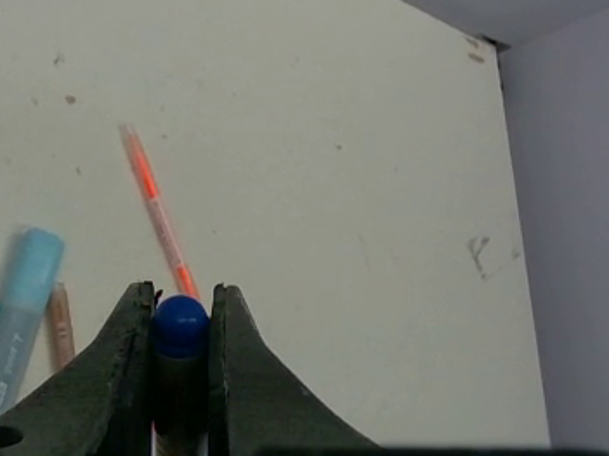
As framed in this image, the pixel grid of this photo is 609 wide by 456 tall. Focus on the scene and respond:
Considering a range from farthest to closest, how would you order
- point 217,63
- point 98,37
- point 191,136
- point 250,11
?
point 250,11, point 217,63, point 191,136, point 98,37

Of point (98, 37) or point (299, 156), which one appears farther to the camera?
point (299, 156)

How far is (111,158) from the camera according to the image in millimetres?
428

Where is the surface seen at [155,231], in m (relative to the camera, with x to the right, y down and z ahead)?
(-0.099, 0.002, 0.440)

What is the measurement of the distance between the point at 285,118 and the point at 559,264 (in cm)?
41.1

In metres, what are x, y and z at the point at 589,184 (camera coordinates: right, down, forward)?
(0.315, -0.049, 0.785)

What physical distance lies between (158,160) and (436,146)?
0.34 m

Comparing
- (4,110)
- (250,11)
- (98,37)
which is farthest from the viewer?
(250,11)

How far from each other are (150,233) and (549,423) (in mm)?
540

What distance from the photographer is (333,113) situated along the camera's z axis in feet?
1.95

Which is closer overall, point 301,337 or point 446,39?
point 301,337

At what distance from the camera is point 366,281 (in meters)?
0.58

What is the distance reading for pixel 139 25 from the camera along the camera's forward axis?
464 mm

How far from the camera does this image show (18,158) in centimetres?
38.3

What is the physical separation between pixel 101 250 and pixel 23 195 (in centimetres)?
5.9

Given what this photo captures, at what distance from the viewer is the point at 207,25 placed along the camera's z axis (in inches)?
20.06

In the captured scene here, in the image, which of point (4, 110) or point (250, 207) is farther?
point (250, 207)

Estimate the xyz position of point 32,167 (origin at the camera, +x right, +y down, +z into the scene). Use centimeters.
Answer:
(-16.2, -3.6, 38.7)

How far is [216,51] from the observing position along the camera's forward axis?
510 mm

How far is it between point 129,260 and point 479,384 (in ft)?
1.25

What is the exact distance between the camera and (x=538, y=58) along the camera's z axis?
0.85 m

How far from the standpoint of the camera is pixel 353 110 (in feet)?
2.01

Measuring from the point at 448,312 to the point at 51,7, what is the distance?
0.43 metres
